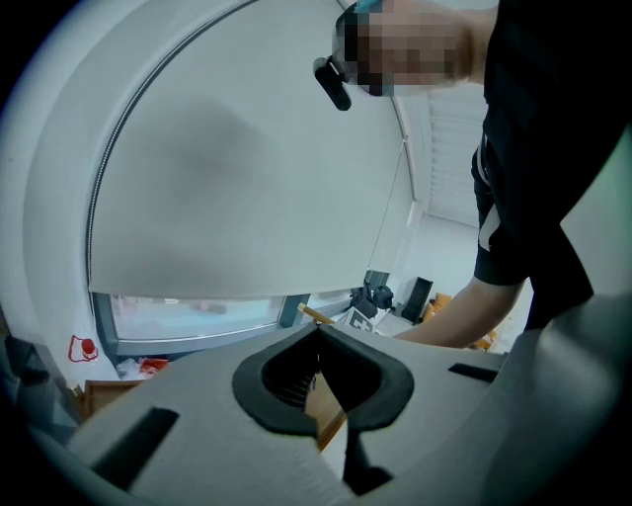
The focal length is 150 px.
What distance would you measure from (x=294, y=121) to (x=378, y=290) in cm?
236.8

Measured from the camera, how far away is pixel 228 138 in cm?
31.7

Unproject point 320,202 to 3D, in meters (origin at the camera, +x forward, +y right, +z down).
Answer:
(0.676, 0.015, -0.236)

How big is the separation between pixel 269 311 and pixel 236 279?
579 mm

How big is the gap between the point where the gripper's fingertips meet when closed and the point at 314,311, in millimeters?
468

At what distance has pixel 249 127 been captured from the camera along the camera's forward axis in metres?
0.34

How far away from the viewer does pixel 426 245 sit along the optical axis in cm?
327.6

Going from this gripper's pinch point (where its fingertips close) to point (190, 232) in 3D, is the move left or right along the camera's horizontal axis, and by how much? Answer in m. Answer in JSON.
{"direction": "left", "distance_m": 0.344}

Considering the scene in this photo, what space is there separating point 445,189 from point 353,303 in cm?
324.1

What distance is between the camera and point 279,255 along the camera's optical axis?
58.4 cm

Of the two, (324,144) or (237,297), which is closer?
(237,297)

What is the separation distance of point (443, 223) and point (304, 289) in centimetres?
427.9

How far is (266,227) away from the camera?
502 mm

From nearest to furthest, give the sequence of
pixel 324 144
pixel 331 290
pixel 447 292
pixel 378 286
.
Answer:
1. pixel 324 144
2. pixel 331 290
3. pixel 378 286
4. pixel 447 292

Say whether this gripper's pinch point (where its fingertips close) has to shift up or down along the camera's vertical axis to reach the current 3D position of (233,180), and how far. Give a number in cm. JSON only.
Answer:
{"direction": "up", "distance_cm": 26.1}

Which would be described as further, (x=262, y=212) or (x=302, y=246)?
(x=302, y=246)

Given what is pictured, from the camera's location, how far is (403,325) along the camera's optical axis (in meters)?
2.62

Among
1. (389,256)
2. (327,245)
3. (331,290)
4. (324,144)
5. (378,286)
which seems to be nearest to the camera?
(324,144)

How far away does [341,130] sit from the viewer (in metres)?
0.64

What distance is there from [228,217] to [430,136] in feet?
8.94

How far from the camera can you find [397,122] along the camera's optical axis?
1237 millimetres

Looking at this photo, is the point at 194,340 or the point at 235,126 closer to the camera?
the point at 235,126

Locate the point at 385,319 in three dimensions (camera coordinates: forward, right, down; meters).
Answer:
(2.694, 1.370, 1.345)

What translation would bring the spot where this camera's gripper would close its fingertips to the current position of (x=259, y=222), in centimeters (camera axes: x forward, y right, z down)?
(36.7, -20.2, -15.3)

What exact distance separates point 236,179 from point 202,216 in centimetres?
14.3

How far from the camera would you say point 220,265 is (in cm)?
41.4

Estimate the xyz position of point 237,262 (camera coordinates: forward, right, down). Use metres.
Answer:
(0.454, -0.260, 0.032)
